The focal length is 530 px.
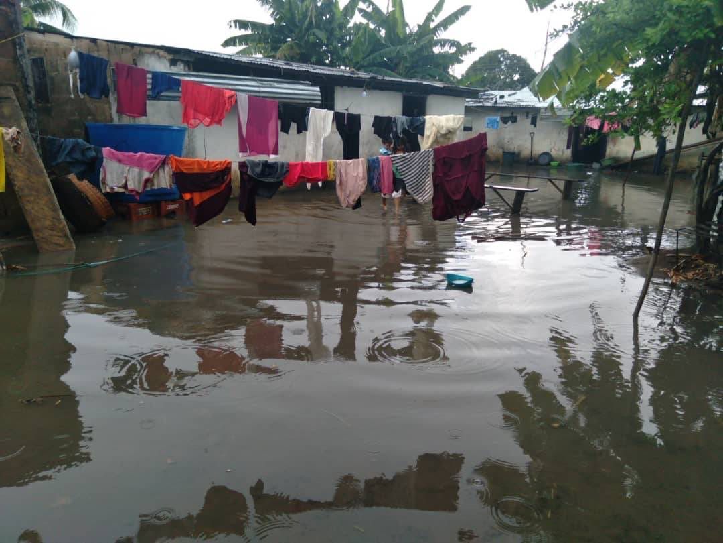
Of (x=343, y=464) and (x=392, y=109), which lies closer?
(x=343, y=464)

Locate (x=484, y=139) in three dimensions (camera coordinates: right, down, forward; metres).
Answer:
(1.74, -1.86, 7.46)

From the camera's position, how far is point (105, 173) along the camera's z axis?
860cm

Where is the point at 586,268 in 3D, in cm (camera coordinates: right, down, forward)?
(329, -4, 774)

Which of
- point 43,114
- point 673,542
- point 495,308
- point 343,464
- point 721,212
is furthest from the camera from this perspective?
point 43,114

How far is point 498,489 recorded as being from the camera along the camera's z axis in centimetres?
308

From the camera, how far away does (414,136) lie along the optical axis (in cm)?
1272

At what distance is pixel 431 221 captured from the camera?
1115 centimetres

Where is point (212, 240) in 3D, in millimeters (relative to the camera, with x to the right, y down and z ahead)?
(-2493, -510, 8844)

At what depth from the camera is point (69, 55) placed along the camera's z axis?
9625 millimetres

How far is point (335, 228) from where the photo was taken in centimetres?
1025

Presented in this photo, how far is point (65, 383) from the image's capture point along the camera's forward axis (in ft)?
13.5

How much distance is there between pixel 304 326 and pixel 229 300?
45.3 inches

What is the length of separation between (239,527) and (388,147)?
34.7 feet

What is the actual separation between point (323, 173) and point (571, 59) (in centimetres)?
362

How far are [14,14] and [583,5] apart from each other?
27.9 ft

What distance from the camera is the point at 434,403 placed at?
3973 mm

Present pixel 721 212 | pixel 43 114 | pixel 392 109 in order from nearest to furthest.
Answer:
pixel 721 212 → pixel 43 114 → pixel 392 109

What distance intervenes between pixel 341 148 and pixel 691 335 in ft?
39.8

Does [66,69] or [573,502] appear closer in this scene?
[573,502]

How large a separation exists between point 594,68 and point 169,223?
767 cm

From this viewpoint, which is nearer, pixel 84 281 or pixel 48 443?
pixel 48 443

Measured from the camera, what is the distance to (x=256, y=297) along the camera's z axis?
625cm
